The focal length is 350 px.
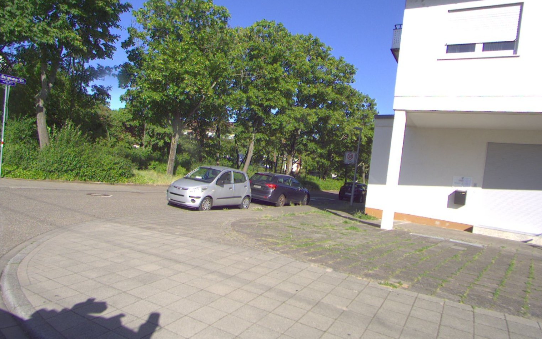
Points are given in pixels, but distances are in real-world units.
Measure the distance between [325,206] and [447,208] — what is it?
7.55 m

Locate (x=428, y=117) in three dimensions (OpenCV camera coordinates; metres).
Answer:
(4.84, -1.53, 11.03)

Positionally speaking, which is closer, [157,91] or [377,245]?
[377,245]

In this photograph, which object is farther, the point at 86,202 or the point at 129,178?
the point at 129,178

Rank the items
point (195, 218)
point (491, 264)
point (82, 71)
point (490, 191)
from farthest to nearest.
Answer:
point (82, 71) > point (490, 191) > point (195, 218) > point (491, 264)

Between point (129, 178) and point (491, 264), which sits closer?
point (491, 264)

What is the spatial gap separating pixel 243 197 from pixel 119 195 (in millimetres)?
4975

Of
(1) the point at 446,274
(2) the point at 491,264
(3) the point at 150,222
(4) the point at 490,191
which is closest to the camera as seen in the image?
(1) the point at 446,274

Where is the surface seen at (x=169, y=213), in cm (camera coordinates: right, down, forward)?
(-298, 123, 1018)

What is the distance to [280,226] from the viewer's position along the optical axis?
9.61 m

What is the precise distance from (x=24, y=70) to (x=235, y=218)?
13656 millimetres

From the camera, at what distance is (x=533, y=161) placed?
36.6ft

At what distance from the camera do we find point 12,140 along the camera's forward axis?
1553 centimetres

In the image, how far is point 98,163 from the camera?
1658 centimetres

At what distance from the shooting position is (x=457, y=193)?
39.6 feet

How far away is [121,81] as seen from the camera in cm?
1759

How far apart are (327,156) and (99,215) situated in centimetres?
3543

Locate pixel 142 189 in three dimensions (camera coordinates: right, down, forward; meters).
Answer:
(-6.27, 0.97, 17.04)

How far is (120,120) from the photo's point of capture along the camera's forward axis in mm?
41899

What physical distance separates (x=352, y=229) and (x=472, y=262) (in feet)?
11.2

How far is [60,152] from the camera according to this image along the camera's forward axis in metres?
14.9

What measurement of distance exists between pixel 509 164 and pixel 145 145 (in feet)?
144

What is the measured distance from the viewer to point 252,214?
1235cm
